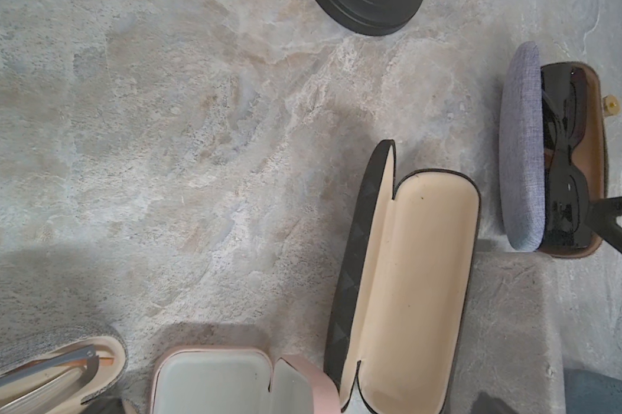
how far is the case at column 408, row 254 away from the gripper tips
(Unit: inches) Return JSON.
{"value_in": 8.2}
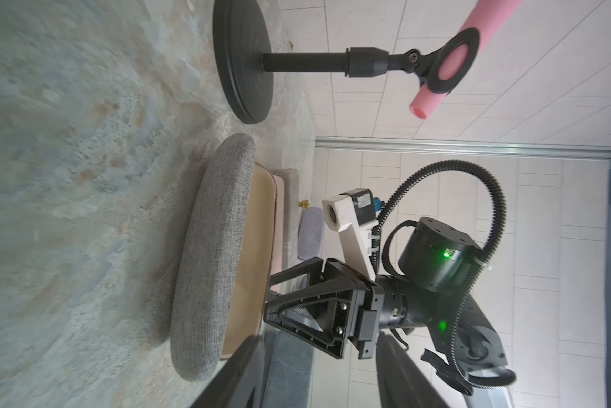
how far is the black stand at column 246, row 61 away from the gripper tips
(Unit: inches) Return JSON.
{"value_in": 9.1}
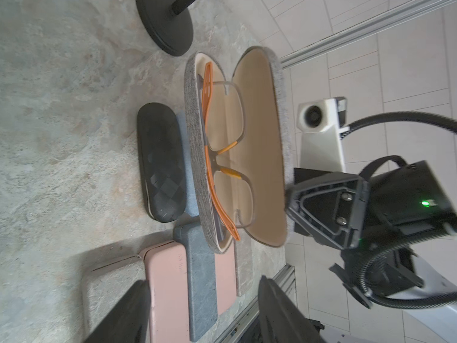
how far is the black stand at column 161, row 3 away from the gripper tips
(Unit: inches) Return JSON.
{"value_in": 14.9}
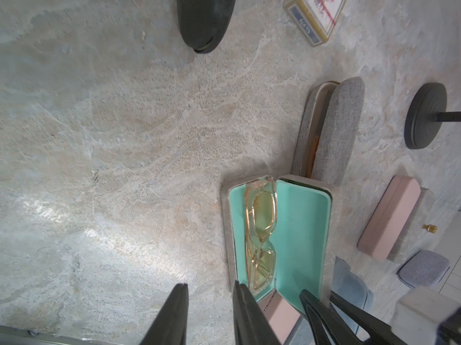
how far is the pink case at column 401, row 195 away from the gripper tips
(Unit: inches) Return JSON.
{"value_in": 17.6}
